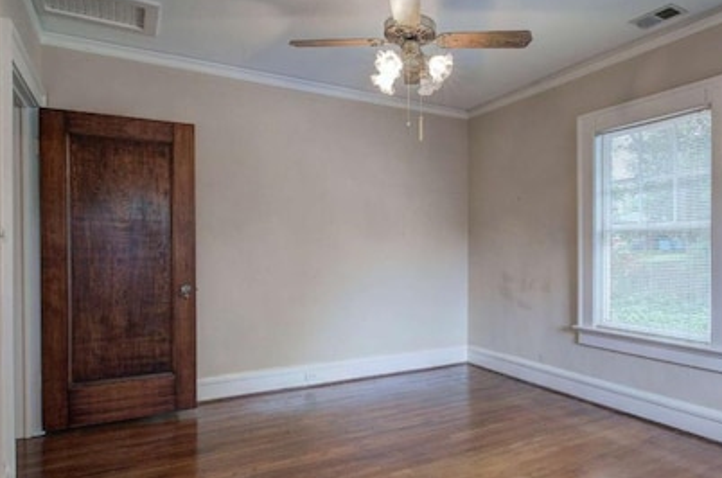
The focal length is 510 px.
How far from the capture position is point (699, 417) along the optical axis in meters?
3.06

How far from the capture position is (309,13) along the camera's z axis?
3.40 metres

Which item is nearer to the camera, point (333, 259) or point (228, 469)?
point (228, 469)

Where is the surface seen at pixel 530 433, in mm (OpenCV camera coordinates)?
(1149, 1315, 3287)

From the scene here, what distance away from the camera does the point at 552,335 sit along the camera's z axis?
4.32m

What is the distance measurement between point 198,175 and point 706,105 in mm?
3738

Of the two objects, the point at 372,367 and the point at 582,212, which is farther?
the point at 372,367

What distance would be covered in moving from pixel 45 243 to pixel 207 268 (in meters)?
1.08

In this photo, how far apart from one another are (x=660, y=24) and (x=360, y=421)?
135 inches

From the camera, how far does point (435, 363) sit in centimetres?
523

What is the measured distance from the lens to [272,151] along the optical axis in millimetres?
4595

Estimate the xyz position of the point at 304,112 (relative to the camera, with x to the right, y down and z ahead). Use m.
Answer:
(-0.47, -1.12, 4.73)

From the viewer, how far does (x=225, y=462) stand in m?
3.09

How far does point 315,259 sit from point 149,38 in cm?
209

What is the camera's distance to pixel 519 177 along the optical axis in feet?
15.5

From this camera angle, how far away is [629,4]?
9.89 feet

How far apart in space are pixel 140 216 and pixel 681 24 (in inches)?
155

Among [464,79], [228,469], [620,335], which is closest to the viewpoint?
[228,469]

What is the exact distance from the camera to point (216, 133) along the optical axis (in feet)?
14.5

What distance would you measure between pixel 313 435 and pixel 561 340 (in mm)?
2226

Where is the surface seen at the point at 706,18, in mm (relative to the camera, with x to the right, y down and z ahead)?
(2210, -1406, 3051)

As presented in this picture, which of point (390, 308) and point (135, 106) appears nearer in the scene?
point (135, 106)

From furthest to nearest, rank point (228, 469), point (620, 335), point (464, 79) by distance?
point (464, 79), point (620, 335), point (228, 469)
